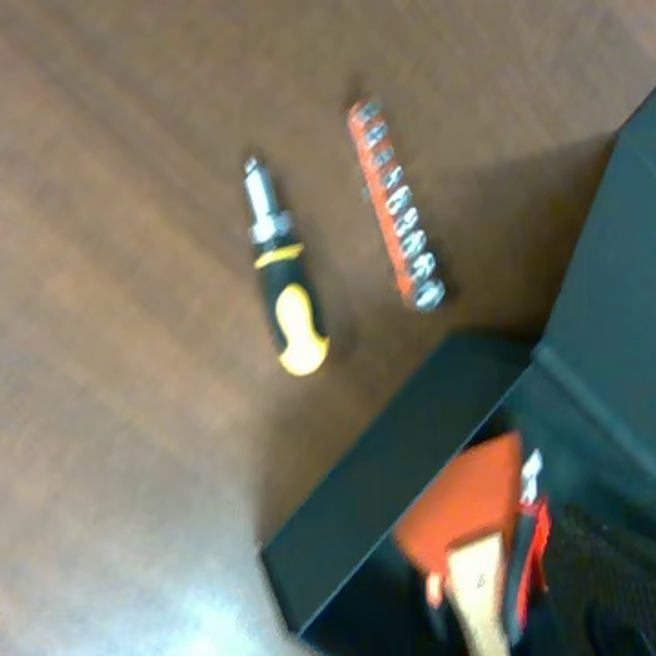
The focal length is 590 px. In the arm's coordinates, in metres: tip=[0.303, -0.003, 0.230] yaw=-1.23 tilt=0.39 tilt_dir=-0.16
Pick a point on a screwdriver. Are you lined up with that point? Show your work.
Screwdriver: pixel (292, 308)
Spot straight below the gripper: (183, 340)
Error right in the image: about 0.055 m
Error up in the image: about 0.020 m
Image right, in the arm's axes = (cos(yaw), sin(yaw)) = (cos(-1.23), sin(-1.23)) = (0.334, -0.942)
Image up, in the arm's axes = (-sin(yaw), cos(yaw)) = (0.942, 0.334)
Move = error right * image right + error up * image up = 0.055 * (0.334, -0.942) + 0.020 * (0.942, 0.334) = (0.037, -0.045) m
Target = tip + move = (0.303, -0.003) + (0.037, -0.045) = (0.340, -0.048) m
Distance to move = sqrt(0.037^2 + (-0.045)^2) = 0.058 m
Lined up (within 0.02 m)? 0.058 >= 0.02, so no
